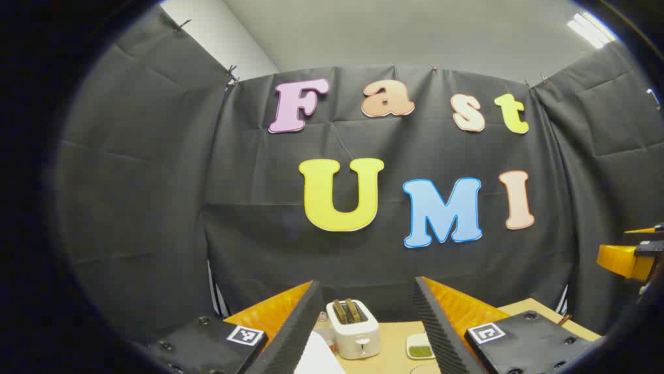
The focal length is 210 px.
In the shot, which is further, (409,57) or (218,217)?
(409,57)

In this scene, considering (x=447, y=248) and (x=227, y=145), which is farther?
(x=227, y=145)

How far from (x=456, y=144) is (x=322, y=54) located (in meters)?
2.333

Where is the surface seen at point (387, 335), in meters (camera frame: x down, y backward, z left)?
(0.665, -0.606, -0.187)

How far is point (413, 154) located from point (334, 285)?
0.753 meters

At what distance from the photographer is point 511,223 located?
0.712m

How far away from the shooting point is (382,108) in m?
0.942

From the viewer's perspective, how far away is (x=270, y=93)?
104.9 centimetres

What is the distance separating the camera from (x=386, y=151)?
0.899 meters

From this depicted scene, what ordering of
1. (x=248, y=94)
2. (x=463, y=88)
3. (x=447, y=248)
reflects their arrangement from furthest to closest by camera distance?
1. (x=248, y=94)
2. (x=463, y=88)
3. (x=447, y=248)

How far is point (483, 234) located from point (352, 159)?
722mm

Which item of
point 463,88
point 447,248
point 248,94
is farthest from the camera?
point 248,94

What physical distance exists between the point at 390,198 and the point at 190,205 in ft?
3.105

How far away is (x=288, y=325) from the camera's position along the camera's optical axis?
0.092 meters

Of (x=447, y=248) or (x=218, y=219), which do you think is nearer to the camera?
(x=447, y=248)

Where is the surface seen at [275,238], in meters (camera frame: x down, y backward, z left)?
(0.259, -0.887, 0.260)

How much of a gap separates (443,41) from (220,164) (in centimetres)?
263.5

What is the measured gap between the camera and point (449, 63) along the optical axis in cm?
188.2

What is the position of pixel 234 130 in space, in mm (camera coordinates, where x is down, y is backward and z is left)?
(-347, -1024, 546)

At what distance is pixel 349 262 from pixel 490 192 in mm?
745

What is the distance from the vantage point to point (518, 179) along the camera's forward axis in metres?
0.733

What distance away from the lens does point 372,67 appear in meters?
1.007

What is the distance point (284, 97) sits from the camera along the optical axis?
1032 mm
